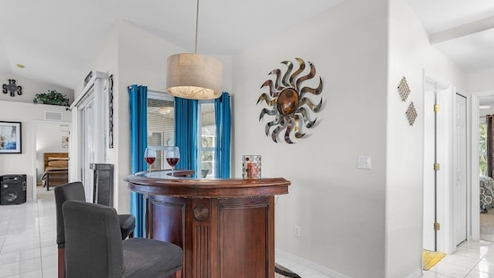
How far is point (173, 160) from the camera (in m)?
2.197
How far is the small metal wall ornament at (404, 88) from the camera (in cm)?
273.0
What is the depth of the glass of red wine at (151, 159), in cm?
222.9
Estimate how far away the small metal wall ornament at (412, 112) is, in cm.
286.6
